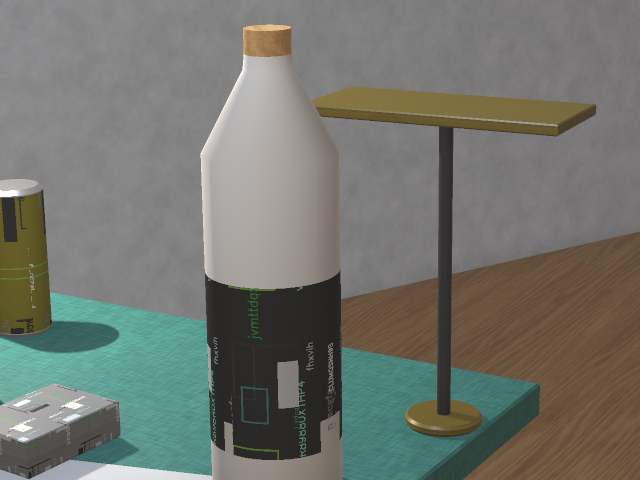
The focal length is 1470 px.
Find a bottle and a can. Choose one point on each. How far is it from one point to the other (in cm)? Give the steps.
Bottle: pixel (272, 275), depth ≈ 91.2 cm
Can: pixel (23, 260), depth ≈ 128.6 cm
Difference in the image plane ≈ 22.9 cm
Depth difference = 128.6 - 91.2 = 37.4 cm
Distance = sqrt(difference in the image plane^2 + depth difference^2) = sqrt(22.9^2 + 37.4^2) = 43.9 cm
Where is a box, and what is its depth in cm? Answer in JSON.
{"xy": [53, 428], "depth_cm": 103.2}
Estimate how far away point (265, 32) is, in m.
0.901
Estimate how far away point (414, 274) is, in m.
4.147
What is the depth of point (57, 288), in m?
3.515
